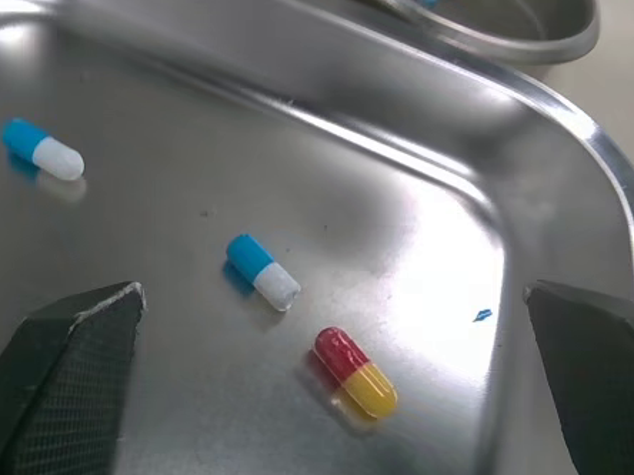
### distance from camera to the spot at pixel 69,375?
About 6.8 cm

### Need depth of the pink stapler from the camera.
Not visible

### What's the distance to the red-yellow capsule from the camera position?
About 11.0 cm

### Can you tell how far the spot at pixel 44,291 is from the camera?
About 10.7 cm

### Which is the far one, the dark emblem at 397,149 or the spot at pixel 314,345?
Dark emblem not visible

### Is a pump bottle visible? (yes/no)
No

